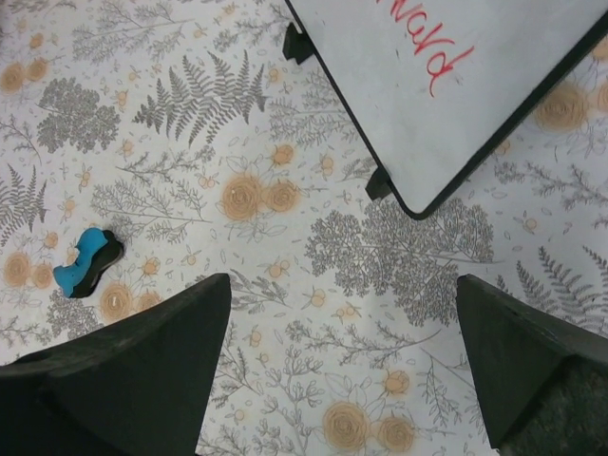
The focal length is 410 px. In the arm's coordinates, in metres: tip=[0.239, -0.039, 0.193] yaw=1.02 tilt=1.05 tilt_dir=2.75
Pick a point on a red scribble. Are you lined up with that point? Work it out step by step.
Red scribble: pixel (428, 43)
Going straight down, the gripper lands at: (411, 287)
Gap right in the image ≈ 0.028 m
Gap up in the image ≈ 0.136 m
Image right, in the arm's axes = (cos(yaw), sin(yaw)) = (cos(1.02), sin(1.02)) = (0.523, 0.852)
Image up, in the arm's axes = (-sin(yaw), cos(yaw)) = (-0.852, 0.523)
Move = gap right · image right + gap up · image up = 0.028 · (0.523, 0.852) + 0.136 · (-0.852, 0.523) = (-0.101, 0.095) m
Target = tip + move = (0.239, -0.039) + (-0.101, 0.095) = (0.138, 0.056) m
Length of the move = √((-0.101)² + 0.095²) = 0.139 m
Lined up (within 0.02 m)? 0.139 ≥ 0.02, so no
